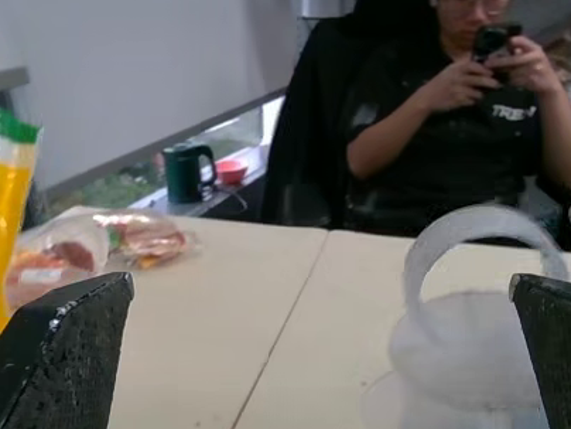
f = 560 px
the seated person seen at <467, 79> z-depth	1.07m
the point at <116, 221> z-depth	0.64m
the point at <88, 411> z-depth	0.08m
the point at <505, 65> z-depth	1.05m
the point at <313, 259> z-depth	0.64m
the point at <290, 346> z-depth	0.49m
